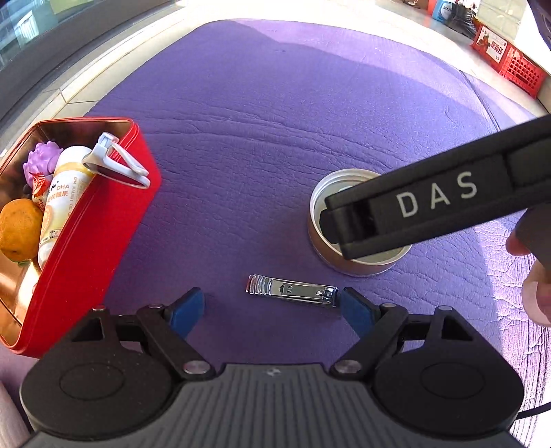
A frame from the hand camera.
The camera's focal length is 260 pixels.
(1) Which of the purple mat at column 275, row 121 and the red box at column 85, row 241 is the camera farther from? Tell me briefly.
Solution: The purple mat, I'd say.
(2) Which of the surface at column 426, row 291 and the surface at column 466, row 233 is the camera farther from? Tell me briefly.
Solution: The surface at column 466, row 233, I'd say.
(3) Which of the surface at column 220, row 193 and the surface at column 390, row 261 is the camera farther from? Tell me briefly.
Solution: The surface at column 220, row 193, I'd say.
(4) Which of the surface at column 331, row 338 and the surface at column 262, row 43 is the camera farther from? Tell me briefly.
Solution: The surface at column 262, row 43, I'd say.
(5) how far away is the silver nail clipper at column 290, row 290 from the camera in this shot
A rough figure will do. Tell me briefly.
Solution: Around 16cm.
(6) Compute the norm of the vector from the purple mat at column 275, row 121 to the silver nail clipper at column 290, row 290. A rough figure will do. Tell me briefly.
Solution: Looks like 17cm.
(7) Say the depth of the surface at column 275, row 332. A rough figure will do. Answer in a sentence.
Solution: The depth is 15cm.
